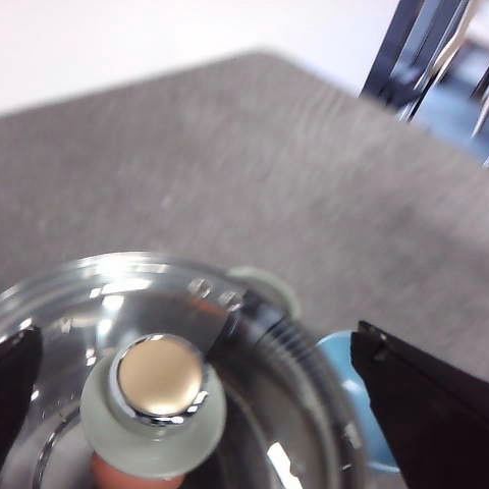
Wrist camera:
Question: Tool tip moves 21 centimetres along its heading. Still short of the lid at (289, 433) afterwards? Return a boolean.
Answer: false

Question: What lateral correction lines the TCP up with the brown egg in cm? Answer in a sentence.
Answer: With respect to the gripper tips, the lateral displacement of the brown egg is 4.7 centimetres left.

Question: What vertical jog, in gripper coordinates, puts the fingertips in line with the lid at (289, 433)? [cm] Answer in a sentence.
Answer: The up/down move of the end effector in its own frame that lines it up with the lid at (289, 433) is 15.5 centimetres down.

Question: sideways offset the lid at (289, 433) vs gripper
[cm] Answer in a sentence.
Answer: Measured left/right from the fingertips, the lid at (289, 433) sits 6.1 centimetres right.

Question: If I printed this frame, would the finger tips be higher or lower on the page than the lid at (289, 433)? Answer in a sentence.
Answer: In the frame, the finger tips appear higher than the lid at (289, 433).

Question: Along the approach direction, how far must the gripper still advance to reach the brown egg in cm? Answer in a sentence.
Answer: The axial distance from the jaws to the brown egg is 6.3 centimetres.

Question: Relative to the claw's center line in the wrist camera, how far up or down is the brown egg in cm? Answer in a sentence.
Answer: To line the gripper up with the brown egg in its own frame, it must move 11.5 centimetres down.

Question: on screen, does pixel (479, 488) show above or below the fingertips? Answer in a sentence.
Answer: In the frame, pixel (479, 488) is below the fingertips.

